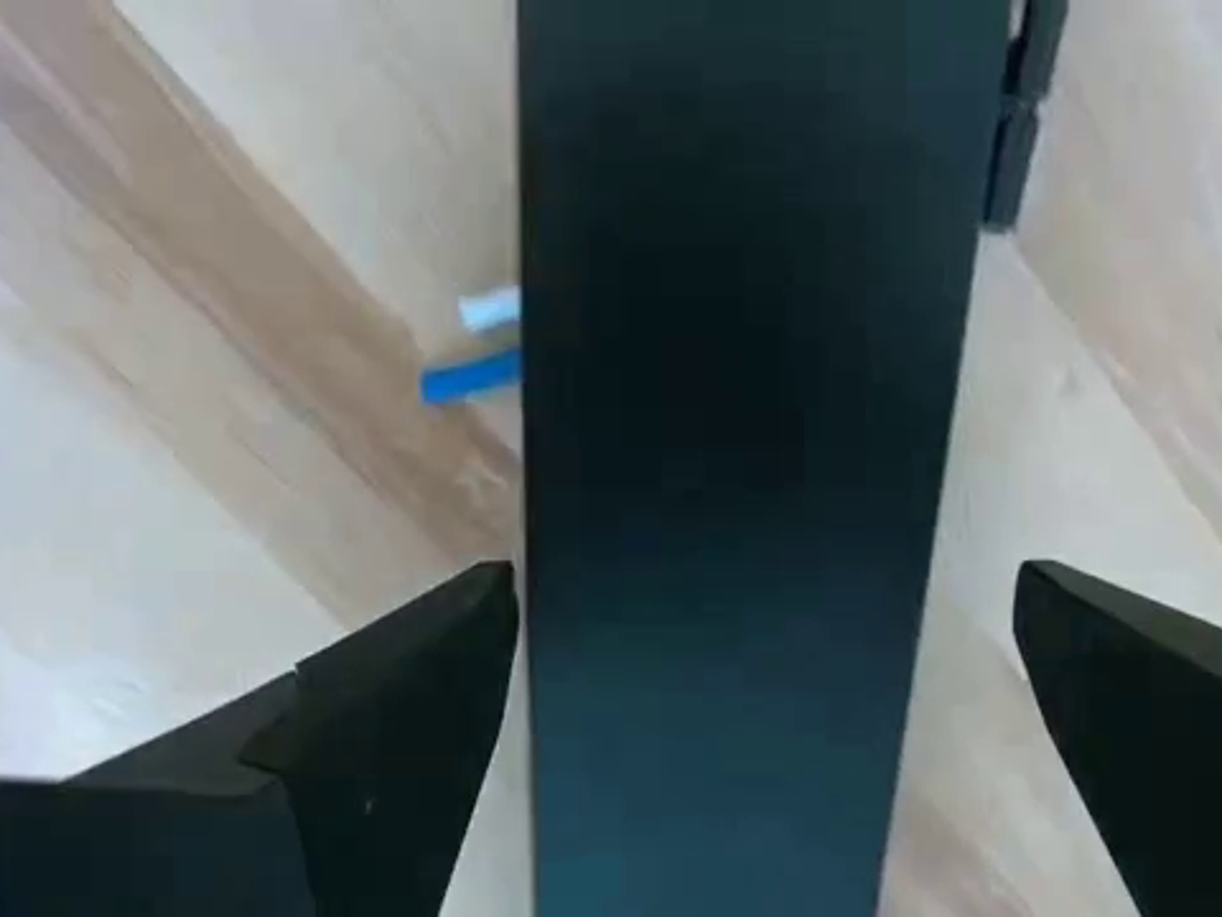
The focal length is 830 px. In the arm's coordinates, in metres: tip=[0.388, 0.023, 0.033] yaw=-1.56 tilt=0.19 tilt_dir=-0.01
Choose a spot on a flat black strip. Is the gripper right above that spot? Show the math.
Flat black strip: pixel (742, 459)
Where the gripper would land: (762, 541)
Gap right in the image ~ -0.004 m
Gap up in the image ~ 0.014 m
Image right, in the arm's axes = (cos(yaw), sin(yaw)) = (cos(-1.56), sin(-1.56)) = (0.011, -1.000)
Image up, in the arm's axes = (-sin(yaw), cos(yaw)) = (1.000, 0.011)
Move = gap right * image right + gap up * image up = -0.004 * (0.011, -1.000) + 0.014 * (1.000, 0.011) = (0.014, 0.004) m
New position = tip + move = (0.388, 0.023) + (0.014, 0.004) = (0.402, 0.027) m
Distance to move = sqrt(0.014**2 + 0.004**2) = 0.015 m
Lined up (within 0.02 m)? 0.015 < 0.02, so yes
